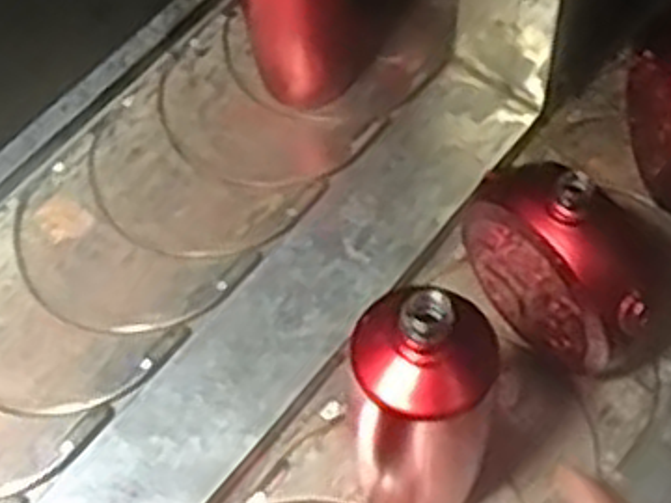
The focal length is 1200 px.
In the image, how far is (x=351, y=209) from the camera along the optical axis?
34.61 inches

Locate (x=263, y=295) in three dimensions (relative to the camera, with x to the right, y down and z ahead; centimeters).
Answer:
(-5.0, 3.0, 84.5)

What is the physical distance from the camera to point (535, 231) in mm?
728

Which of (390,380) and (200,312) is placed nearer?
(390,380)

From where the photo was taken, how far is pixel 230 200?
0.899 m

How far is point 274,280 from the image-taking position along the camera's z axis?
0.853 meters

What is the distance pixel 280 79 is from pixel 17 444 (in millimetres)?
329

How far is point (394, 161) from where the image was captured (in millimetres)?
900

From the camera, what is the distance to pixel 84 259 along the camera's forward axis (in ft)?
2.900

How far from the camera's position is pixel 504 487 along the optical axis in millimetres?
781

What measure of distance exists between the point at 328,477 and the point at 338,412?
4.3 centimetres

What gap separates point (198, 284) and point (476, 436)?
0.829ft

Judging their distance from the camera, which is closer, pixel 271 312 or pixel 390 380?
pixel 390 380

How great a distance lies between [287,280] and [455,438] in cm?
19.7

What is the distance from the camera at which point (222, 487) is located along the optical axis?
0.772 m

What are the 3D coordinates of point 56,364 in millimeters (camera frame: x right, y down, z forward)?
(-192, 77, 845)

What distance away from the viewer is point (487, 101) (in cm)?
92.4

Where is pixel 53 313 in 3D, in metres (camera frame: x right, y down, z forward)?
(-0.199, 0.044, 0.863)

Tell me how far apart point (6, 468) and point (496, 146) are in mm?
414

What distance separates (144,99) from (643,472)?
18.36 inches
